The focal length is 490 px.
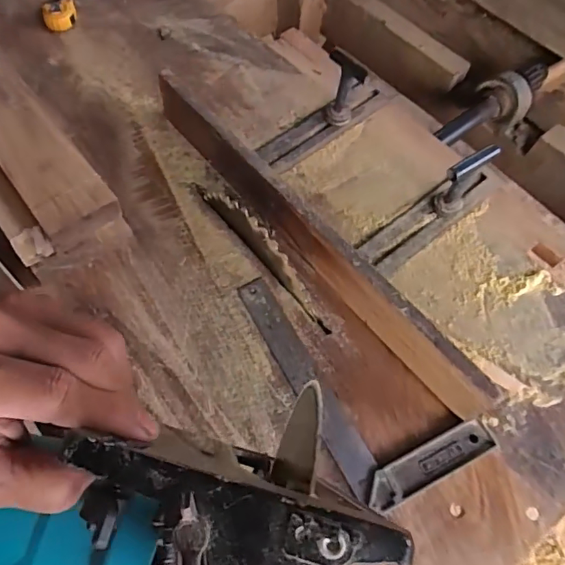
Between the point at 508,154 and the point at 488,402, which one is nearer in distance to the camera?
the point at 488,402

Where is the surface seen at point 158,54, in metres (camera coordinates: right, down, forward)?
(-0.240, -0.431, 0.933)

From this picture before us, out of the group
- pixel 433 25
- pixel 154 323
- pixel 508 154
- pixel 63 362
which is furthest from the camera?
pixel 433 25

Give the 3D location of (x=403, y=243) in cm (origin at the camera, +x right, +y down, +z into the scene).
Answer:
(17.6, -5.6, 77.8)

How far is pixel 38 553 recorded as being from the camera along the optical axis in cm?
21.8

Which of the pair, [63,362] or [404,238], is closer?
[63,362]

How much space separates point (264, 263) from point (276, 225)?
64 mm

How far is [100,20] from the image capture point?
981 millimetres

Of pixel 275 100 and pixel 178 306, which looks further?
pixel 275 100

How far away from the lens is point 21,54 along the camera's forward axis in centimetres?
93.7

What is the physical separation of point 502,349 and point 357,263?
0.246 m

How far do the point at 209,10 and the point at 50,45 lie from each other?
324 millimetres

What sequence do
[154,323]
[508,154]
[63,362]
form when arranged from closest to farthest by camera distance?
[63,362], [154,323], [508,154]

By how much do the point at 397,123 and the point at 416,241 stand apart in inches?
9.46

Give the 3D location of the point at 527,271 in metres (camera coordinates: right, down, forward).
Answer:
(0.350, -0.014, 0.774)

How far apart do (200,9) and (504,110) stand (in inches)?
24.35

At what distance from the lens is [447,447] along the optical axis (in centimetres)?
64.6

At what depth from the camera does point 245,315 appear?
711 millimetres

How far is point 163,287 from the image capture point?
2.372ft

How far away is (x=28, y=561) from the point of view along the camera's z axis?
218mm

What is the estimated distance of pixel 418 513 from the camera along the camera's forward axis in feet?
2.044

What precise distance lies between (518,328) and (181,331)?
473 mm

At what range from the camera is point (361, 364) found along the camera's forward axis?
693 millimetres
